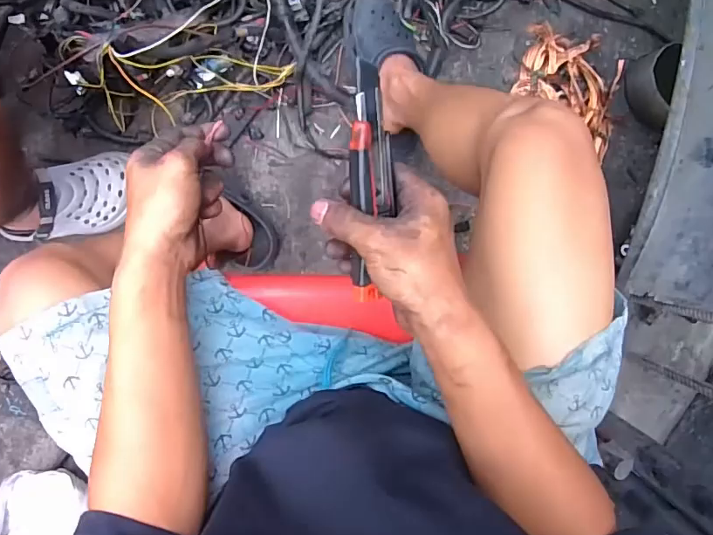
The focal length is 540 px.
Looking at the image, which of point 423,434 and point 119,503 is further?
point 423,434

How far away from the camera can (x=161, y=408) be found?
1.049ft

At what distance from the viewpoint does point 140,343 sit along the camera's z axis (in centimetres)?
32.4

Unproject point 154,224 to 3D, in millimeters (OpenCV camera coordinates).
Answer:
(-131, -30, 333)

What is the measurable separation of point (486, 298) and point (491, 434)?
11.7cm

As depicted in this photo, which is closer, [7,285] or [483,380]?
[483,380]

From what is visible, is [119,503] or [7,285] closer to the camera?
[119,503]

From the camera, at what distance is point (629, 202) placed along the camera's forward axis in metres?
0.94

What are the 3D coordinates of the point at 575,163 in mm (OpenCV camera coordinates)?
(164, -80, 371)

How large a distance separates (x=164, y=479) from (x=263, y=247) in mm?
525

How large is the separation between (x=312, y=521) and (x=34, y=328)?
0.800ft

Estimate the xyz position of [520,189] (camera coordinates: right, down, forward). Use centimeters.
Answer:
(12.3, -5.9, 38.6)

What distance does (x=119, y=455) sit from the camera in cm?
30.5

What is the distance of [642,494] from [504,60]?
2.384 ft

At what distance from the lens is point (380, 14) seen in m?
0.78

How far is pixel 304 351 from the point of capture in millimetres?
444

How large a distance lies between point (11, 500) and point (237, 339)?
0.78m

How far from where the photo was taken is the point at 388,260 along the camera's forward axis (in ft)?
1.05

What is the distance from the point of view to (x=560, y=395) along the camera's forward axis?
1.236 feet

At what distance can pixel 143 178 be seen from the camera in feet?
1.13

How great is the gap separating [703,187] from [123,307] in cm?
69.2
